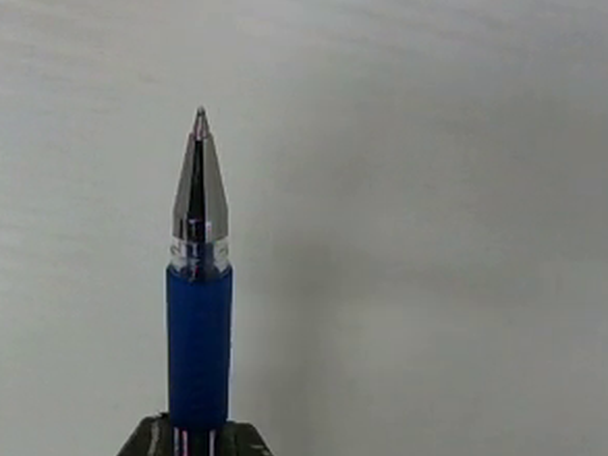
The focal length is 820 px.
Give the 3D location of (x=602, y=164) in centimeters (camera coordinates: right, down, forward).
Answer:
(5.9, -1.2, 17.5)

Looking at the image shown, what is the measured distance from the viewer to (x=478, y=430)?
196 millimetres

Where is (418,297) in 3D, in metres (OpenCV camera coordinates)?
(0.024, 0.015, 0.181)

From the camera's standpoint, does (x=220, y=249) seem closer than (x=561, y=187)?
Yes

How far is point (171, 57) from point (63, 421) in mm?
87

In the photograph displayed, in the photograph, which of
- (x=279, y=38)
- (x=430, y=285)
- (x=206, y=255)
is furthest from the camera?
(x=430, y=285)

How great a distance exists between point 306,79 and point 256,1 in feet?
0.057

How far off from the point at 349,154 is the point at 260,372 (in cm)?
5.3

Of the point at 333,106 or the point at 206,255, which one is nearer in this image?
the point at 206,255

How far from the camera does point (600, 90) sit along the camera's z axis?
0.169 metres

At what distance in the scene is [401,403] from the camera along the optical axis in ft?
0.626

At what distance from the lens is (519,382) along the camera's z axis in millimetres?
192

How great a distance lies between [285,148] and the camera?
166 mm

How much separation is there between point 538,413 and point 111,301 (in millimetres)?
103

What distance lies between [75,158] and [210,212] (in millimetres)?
54

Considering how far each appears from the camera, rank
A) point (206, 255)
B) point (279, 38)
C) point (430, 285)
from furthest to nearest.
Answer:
point (430, 285), point (279, 38), point (206, 255)

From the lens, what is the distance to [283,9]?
6.14 inches

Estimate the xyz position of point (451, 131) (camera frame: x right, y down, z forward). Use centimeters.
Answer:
(2.8, -1.8, 16.9)

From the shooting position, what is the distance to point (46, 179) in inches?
6.37

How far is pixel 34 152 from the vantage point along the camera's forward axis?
0.524 ft

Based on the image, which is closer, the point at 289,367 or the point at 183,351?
the point at 183,351

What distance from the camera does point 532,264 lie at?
7.15 inches

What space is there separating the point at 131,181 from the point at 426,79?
0.198ft
